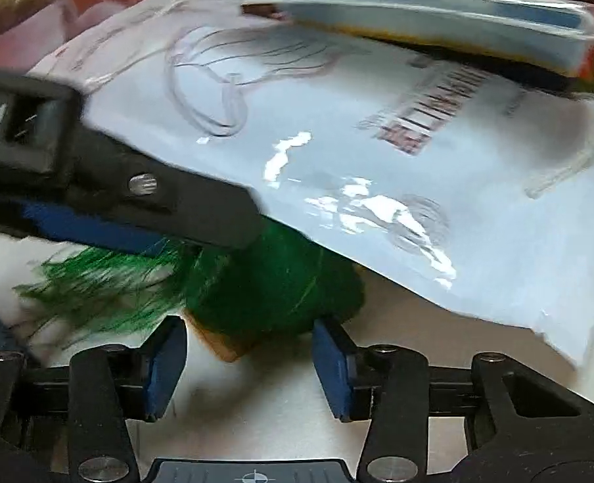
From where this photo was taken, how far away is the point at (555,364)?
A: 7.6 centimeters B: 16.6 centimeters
B
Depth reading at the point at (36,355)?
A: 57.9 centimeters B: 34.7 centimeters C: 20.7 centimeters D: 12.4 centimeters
C
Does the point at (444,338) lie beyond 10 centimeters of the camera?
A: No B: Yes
B
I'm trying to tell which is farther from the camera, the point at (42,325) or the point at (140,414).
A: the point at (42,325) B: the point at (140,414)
A
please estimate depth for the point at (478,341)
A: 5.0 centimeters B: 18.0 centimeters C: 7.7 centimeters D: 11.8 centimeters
B
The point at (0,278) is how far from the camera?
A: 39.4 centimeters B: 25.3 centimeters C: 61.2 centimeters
B
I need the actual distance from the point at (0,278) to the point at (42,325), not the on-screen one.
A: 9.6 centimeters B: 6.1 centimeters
B
